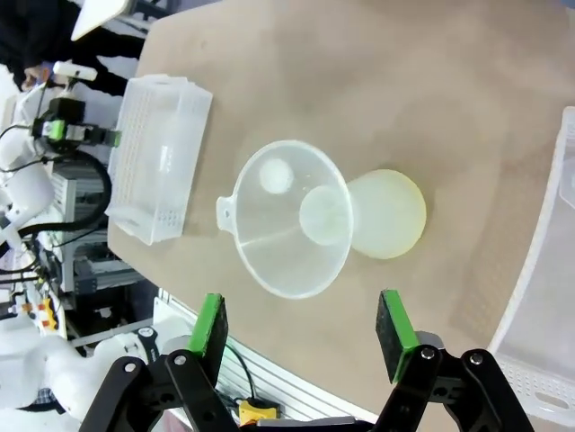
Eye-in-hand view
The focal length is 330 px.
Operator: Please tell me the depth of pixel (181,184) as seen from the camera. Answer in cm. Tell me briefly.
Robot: Pixel (181,184) lies at roughly 55.5 cm from the camera.
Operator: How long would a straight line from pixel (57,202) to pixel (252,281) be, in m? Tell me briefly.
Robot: The segment joining pixel (57,202) and pixel (252,281) has a length of 1.483 m.
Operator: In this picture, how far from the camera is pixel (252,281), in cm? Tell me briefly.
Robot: Pixel (252,281) sits 50.3 cm from the camera.
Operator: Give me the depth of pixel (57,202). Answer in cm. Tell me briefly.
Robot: The range from the camera to pixel (57,202) is 141.1 cm.
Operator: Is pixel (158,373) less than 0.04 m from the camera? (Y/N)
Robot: N
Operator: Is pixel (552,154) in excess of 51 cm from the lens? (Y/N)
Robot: N
